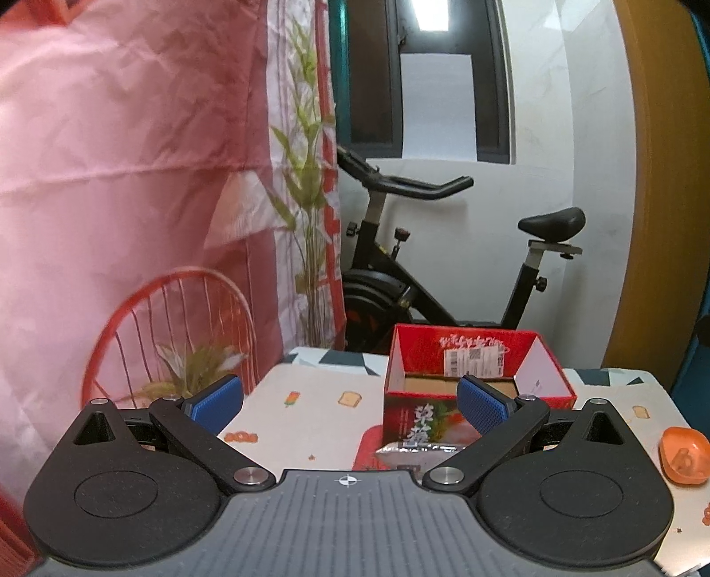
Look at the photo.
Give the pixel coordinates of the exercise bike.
(410, 285)
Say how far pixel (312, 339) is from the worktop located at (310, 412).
~356 mm.
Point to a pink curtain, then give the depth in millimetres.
(111, 177), 280 mm
